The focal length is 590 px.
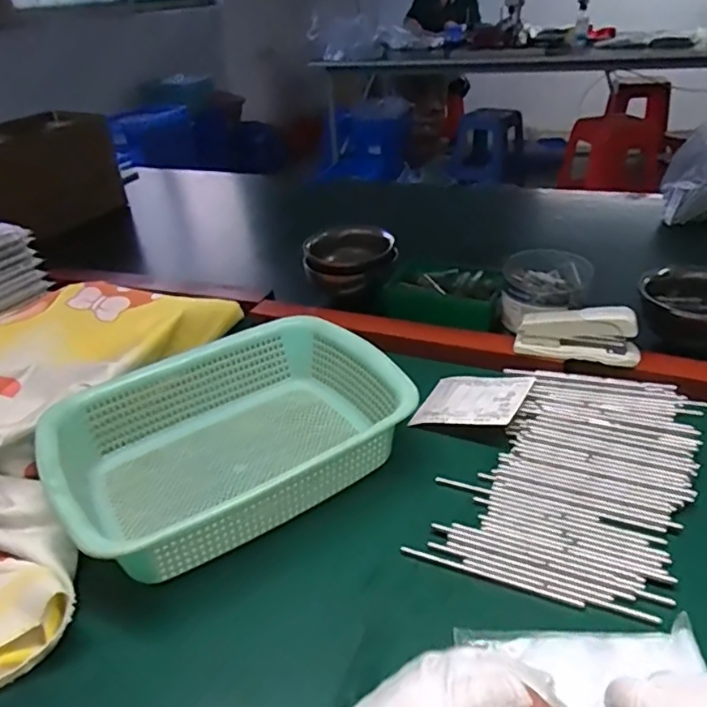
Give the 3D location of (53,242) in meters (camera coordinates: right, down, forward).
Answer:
(-0.609, -0.224, 1.191)

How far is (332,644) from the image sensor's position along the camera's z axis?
411 mm

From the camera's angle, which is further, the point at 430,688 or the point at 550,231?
the point at 550,231

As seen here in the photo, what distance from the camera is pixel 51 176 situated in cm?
109.5

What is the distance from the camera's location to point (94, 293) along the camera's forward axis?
752 mm

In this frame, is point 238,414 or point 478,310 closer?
point 238,414

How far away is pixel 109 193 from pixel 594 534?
1.153m

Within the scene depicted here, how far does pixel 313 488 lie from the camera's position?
48.6 cm

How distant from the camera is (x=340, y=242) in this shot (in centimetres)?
86.1

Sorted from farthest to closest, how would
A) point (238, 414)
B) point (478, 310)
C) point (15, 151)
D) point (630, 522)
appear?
point (15, 151) → point (478, 310) → point (238, 414) → point (630, 522)

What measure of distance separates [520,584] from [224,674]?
0.721 ft

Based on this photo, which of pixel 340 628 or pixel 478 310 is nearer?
pixel 340 628

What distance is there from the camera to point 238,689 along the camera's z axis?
39.9 cm

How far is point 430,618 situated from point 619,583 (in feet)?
0.459

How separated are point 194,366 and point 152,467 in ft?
0.353

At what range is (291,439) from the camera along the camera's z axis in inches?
23.09

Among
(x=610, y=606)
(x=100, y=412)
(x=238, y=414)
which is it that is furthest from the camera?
(x=238, y=414)

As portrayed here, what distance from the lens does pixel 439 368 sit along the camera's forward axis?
27.09 inches

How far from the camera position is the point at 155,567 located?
431 millimetres

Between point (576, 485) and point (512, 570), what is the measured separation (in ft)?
0.338

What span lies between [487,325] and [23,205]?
34.63 inches

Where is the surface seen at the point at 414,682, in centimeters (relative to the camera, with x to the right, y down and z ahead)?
(3.3, 17.6, 31.5)

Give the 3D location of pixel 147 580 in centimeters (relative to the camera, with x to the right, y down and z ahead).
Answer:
(-15.3, 16.8, 43.7)
